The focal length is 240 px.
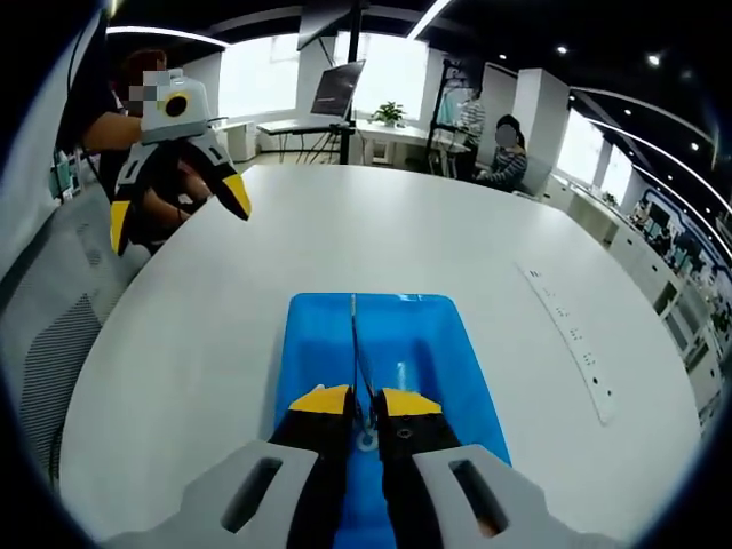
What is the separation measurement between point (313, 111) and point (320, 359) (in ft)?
3.367

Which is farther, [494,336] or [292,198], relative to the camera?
[292,198]

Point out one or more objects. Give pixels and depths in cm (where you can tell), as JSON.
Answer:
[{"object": "container", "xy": [309, 355], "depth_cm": 18.4}, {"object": "strip", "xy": [569, 341], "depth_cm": 22.1}, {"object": "tweezers", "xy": [355, 343]}]

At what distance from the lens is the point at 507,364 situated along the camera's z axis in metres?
0.197

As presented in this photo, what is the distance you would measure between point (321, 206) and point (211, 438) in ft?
1.260

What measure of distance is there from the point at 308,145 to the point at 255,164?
3.301 ft

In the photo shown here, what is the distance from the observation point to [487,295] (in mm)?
273

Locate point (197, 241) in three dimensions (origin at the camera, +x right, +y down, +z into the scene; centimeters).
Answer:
(-25.7, -5.6, 29.6)

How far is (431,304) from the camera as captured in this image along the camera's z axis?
18.4 cm

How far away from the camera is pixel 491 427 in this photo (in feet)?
0.350

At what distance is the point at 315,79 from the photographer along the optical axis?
10.096ft

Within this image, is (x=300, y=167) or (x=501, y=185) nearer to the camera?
(x=300, y=167)

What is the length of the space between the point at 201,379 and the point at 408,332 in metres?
0.182

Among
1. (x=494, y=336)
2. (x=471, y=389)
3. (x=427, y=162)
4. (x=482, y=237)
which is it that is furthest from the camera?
(x=427, y=162)

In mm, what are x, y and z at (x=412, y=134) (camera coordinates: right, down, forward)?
(415, -1350, 1936)

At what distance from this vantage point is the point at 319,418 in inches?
3.07

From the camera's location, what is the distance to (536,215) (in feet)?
1.935

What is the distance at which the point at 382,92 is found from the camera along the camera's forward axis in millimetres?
3198
